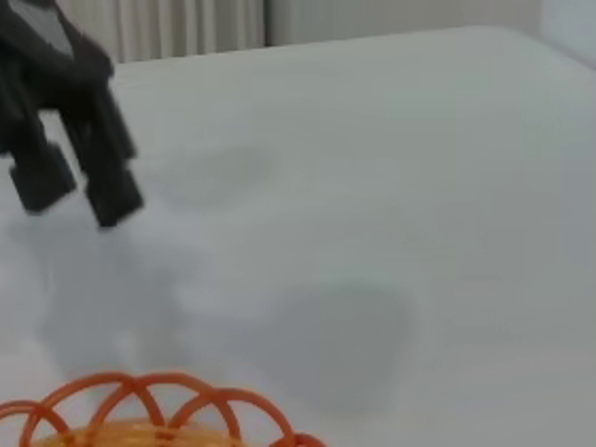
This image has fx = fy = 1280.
Operator: Depth to the spot at pixel 155,66, please. Report lengths in centimeters.
Robot: approximately 86.0 centimetres
Operator: Next: the spot at pixel 518,32 or the spot at pixel 143,159, which is closer to the camera?
Robot: the spot at pixel 143,159
Operator: For this image, is the camera closer to the spot at pixel 230,433 or not, when compared with the spot at pixel 336,267? Answer yes or no.
Robot: yes
Operator: Give the 3D distance separating the spot at pixel 567,289 and the spot at pixel 155,66. Report lengths in centimeters.
Robot: approximately 38.3 centimetres
Operator: Depth of the spot at pixel 363,382 from the viewer? Report lengths in centimeters.
Robot: approximately 49.9 centimetres
Operator: Estimate depth: the spot at pixel 567,289. Report lengths in centimeters.
Robot: approximately 56.9 centimetres
Operator: Estimate how far the spot at pixel 143,159 lies from the spot at pixel 518,32 in the physical scene. Report lengths in centimeters.
Robot: approximately 33.8 centimetres
